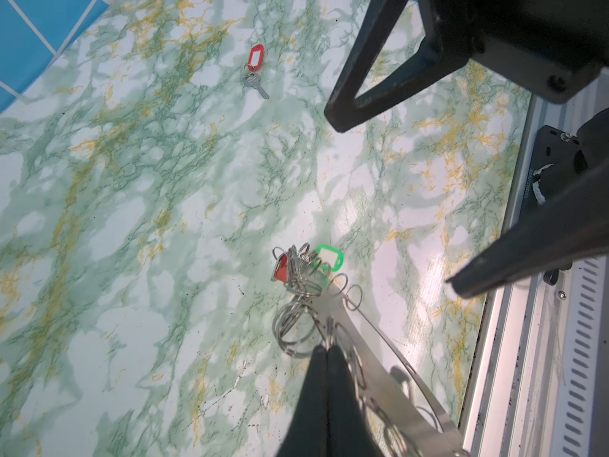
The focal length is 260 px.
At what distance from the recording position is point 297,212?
33.9 cm

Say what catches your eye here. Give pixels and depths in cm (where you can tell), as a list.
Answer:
- green key tag (329, 257)
- red key tag (281, 270)
- silver key (256, 85): 39.0 cm

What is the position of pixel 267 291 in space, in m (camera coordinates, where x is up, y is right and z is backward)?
(-0.070, -0.043, -0.317)

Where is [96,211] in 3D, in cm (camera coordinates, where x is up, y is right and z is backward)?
(2.3, -26.5, -35.0)

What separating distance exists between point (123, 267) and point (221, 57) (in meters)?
0.32

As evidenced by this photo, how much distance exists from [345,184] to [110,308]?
1.034 ft

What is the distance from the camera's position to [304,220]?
13.22 inches

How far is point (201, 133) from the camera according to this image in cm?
37.2

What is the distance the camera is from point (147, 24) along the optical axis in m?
0.43

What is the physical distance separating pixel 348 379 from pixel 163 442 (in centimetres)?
30.8

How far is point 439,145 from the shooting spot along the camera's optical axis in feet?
1.16

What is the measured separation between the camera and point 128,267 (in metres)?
0.33

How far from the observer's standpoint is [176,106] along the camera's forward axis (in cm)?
38.5

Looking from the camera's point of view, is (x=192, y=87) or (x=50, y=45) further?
(x=50, y=45)

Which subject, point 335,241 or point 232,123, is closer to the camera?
point 335,241

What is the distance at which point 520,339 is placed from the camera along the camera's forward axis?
0.955ft

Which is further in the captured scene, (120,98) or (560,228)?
(120,98)

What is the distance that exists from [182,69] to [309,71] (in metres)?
0.20
